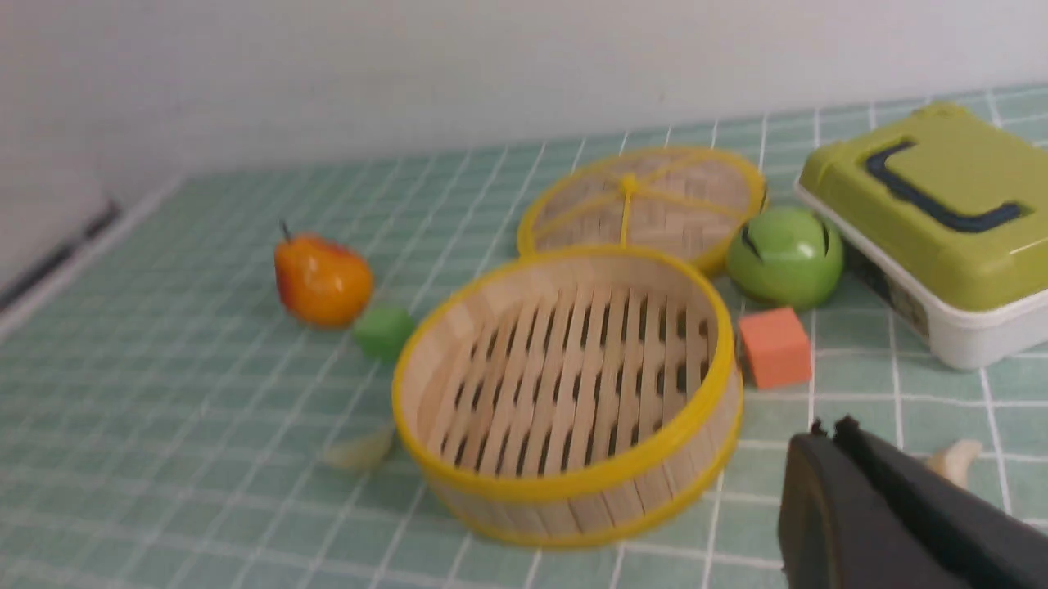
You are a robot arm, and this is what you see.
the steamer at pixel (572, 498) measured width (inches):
8.3
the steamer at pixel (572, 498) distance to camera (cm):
40.0
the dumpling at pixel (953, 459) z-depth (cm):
38.8
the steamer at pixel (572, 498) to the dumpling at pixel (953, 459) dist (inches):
7.8
